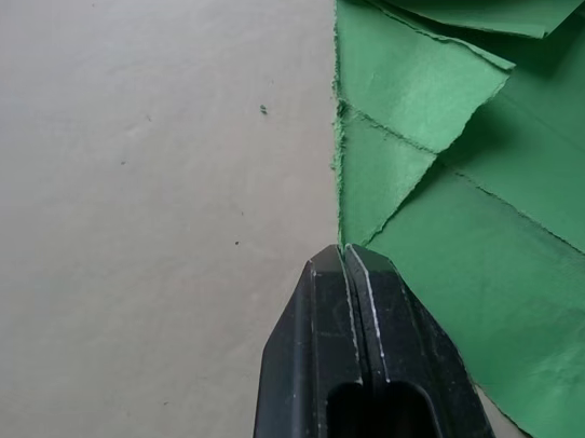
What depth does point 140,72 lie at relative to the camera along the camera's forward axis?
130 mm

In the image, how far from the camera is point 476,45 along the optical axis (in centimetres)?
12.8

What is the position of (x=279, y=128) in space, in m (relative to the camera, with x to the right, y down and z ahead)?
(-0.004, -0.025, 0.120)

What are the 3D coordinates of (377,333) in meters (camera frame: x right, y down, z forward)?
(0.013, 0.018, 0.064)

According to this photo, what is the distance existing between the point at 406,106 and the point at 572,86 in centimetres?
5.5

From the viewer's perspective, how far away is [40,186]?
4.58 inches

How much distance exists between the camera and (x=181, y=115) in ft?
0.407

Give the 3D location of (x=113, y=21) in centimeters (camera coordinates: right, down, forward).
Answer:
(-5.7, -6.3, 13.8)

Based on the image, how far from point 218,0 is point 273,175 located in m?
0.066

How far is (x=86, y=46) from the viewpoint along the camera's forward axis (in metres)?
0.135

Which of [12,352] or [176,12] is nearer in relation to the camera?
[12,352]

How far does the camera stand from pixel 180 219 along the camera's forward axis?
0.112 m

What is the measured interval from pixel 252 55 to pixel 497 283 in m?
0.095

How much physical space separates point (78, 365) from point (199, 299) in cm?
3.0

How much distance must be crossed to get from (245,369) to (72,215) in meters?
0.061

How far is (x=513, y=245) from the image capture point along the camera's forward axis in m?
0.105

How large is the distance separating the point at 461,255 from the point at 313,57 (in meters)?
0.072

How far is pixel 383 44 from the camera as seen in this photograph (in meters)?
0.127

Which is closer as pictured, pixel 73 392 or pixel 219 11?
pixel 73 392

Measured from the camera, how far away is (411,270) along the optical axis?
10.4 cm
